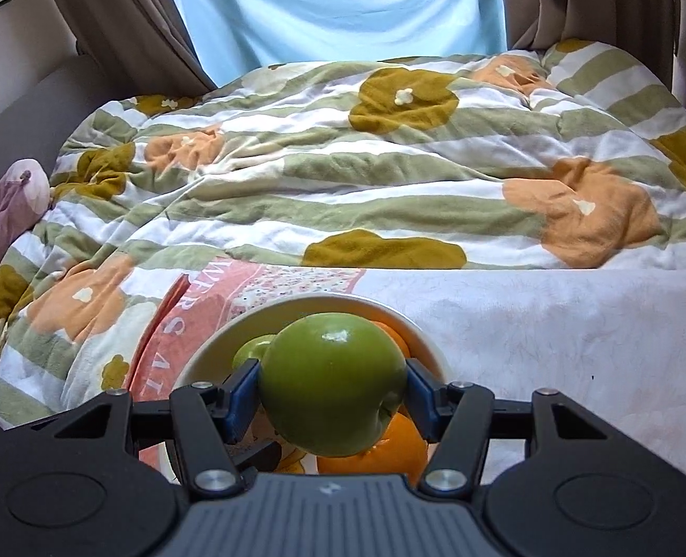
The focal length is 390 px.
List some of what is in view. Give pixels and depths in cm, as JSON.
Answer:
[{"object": "bowl", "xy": [213, 343], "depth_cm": 28.2}, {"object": "larger green apple", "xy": [330, 390], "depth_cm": 11.1}]

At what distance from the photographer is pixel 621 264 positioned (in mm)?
486

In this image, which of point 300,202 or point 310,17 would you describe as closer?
point 300,202

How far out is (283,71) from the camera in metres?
1.075

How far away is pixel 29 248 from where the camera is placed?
2.388 ft

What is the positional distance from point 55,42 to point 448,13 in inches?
58.97

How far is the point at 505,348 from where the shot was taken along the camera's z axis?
264mm

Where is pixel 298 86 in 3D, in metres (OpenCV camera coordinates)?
(-0.122, -0.541, 1.005)

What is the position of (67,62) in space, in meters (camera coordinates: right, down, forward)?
(-1.027, -0.817, 1.032)

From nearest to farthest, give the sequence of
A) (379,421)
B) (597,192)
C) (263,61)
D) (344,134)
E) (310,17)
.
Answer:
(379,421)
(597,192)
(344,134)
(310,17)
(263,61)

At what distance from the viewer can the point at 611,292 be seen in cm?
26.8

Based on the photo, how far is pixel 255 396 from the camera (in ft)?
0.399

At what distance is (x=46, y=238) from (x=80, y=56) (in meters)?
0.889

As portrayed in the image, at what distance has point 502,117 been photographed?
67.3 cm

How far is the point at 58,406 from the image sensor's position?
22.25 inches

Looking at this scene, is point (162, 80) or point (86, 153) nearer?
point (86, 153)

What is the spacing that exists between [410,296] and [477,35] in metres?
1.270

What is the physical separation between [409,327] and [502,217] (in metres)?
0.393
